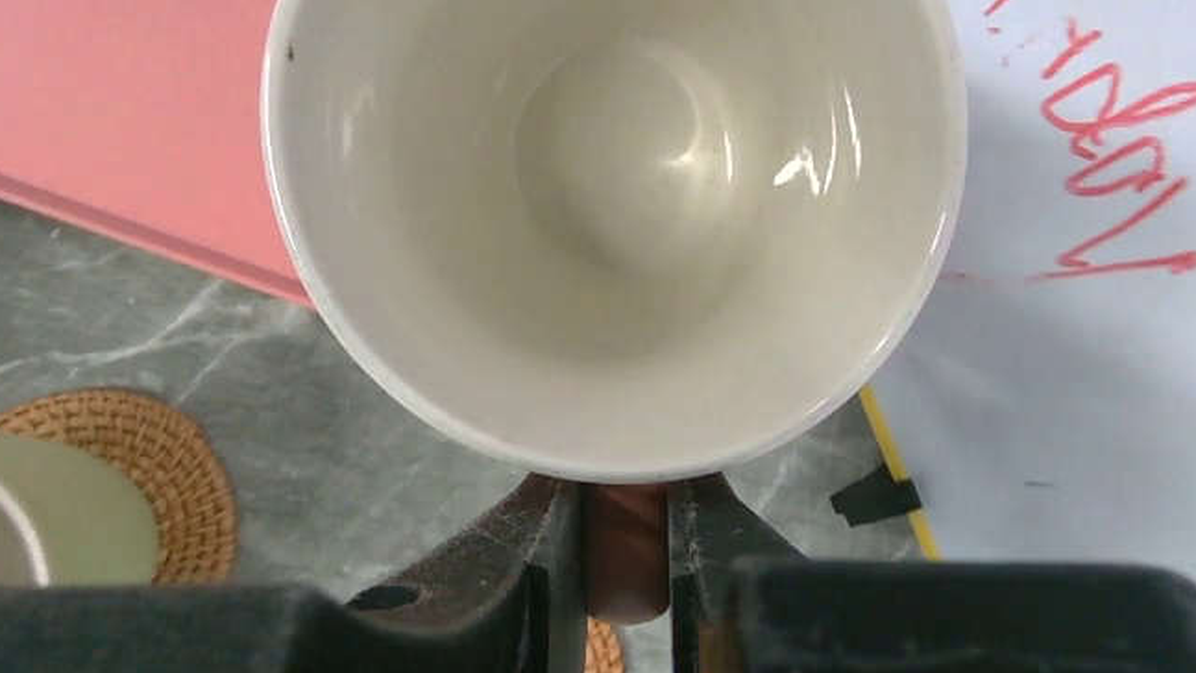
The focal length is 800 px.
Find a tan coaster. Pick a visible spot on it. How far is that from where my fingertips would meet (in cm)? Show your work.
Where the fingertips would meet: pixel (637, 450), depth ≈ 14.9 cm
Tan coaster: pixel (145, 437), depth ≈ 28.2 cm
Ahead = object depth - fingertip depth = 28.2 - 14.9 = 13.3 cm
Right of the fingertips ≈ -18.0 cm
Down from the fingertips ≈ 1.2 cm
Straight-line distance = sqrt(ahead^2 + right^2 + down^2) = sqrt(13.3^2 + (-18.0)^2 + 1.2^2) = 22.4 cm
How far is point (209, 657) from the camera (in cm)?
3.2
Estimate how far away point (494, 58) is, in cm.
12.3
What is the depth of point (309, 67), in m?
0.093
